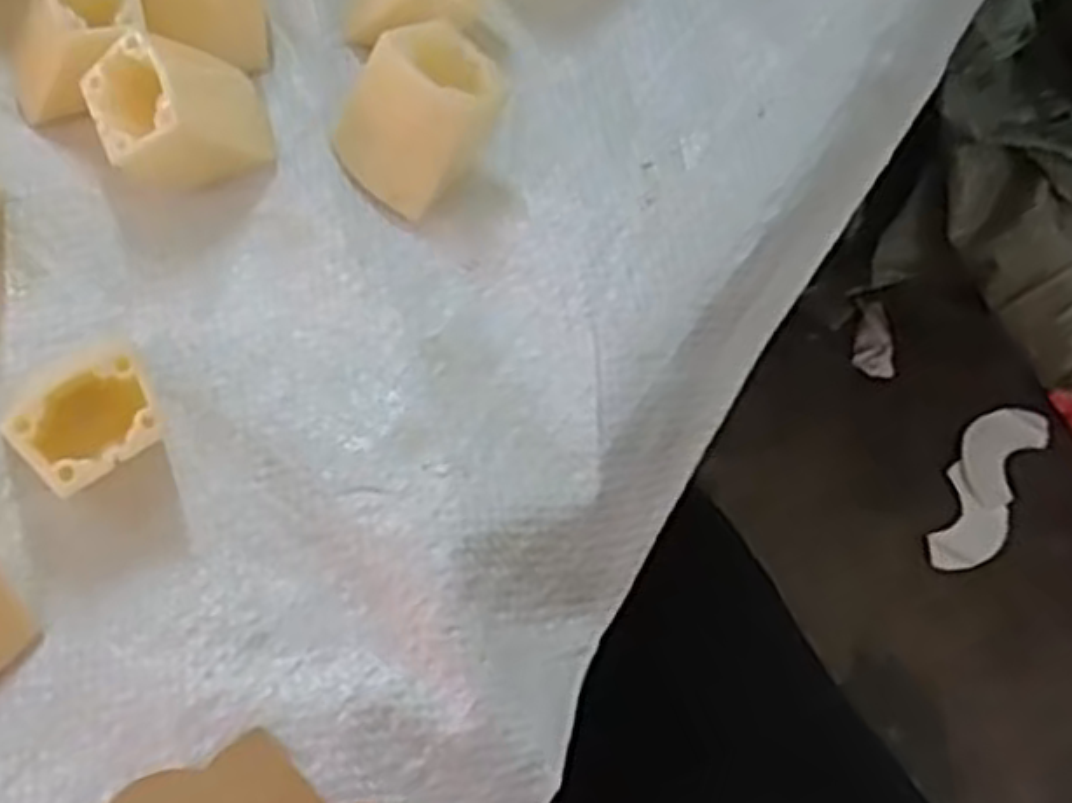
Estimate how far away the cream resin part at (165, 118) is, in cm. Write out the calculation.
Endpoints: (88, 110), (266, 112)
Real size: about 5.0 cm
Apparent size = sqrt((266 - 88)^2 + (112 - 110)^2) = 178 px
Focal length: about 1140 px
Depth = focal length * real size / apparent size = 1140 * 5.0 / 178 = 32.0 cm
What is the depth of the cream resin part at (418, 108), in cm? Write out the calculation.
Endpoints: (463, 34), (371, 196)
Real size: about 5.3 cm
Apparent size = sqrt((463 - 371)^2 + (196 - 34)^2) = 186 px
Depth = focal length * real size / apparent size = 1140 * 5.3 / 186 = 32.5 cm
